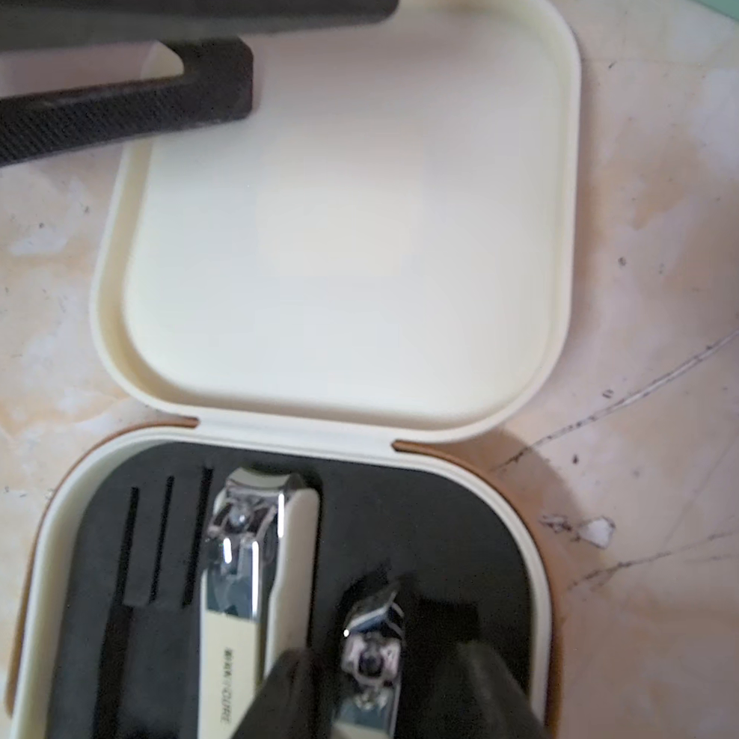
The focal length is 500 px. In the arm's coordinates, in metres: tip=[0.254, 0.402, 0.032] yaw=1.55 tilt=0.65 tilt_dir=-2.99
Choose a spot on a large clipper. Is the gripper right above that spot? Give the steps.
Large clipper: pixel (254, 579)
Going straight down, the gripper lands at: (378, 691)
Error right in the image ~ -0.024 m
Error up in the image ~ 0.019 m
Image right, in the arm's axes = (cos(yaw), sin(yaw)) = (cos(1.55), sin(1.55)) = (0.021, 1.000)
Image up, in the arm's axes = (-sin(yaw), cos(yaw)) = (-1.000, 0.021)
Move = error right * image right + error up * image up = -0.024 * (0.021, 1.000) + 0.019 * (-1.000, 0.021) = (-0.020, -0.024) m
Goal = tip + move = (0.254, 0.402) + (-0.020, -0.024) = (0.234, 0.378) m
Length of the move = sqrt((-0.020)**2 + (-0.024)**2) = 0.031 m
Lined up (within 0.02 m)? 0.031 >= 0.02, so no
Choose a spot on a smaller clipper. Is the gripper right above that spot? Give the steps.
Smaller clipper: pixel (370, 665)
Going straight down, the gripper lands at: (378, 691)
Error right in the image ~ -0.002 m
Error up in the image ~ 0.004 m
Image right, in the arm's axes = (cos(yaw), sin(yaw)) = (cos(1.55), sin(1.55)) = (0.021, 1.000)
Image up, in the arm's axes = (-sin(yaw), cos(yaw)) = (-1.000, 0.021)
Move = error right * image right + error up * image up = -0.002 * (0.021, 1.000) + 0.004 * (-1.000, 0.021) = (-0.004, -0.002) m
Goal = tip + move = (0.254, 0.402) + (-0.004, -0.002) = (0.250, 0.400) m
Length of the move = sqrt((-0.004)**2 + (-0.002)**2) = 0.004 m
Lined up (within 0.02 m)? 0.004 < 0.02, so yes
